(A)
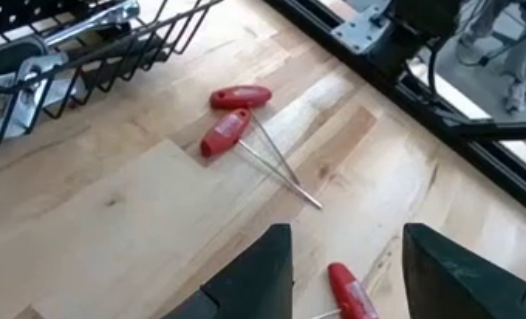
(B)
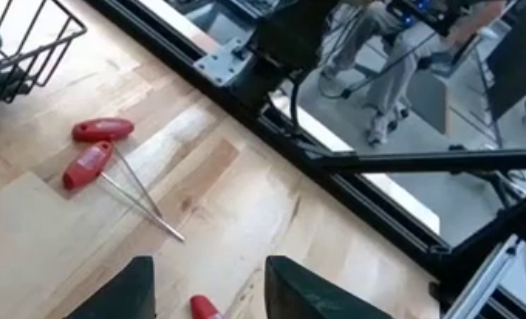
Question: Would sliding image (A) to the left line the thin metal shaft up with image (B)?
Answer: yes

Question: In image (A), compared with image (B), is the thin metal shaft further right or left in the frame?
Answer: right

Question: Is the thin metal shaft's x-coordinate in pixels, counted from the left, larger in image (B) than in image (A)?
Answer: no

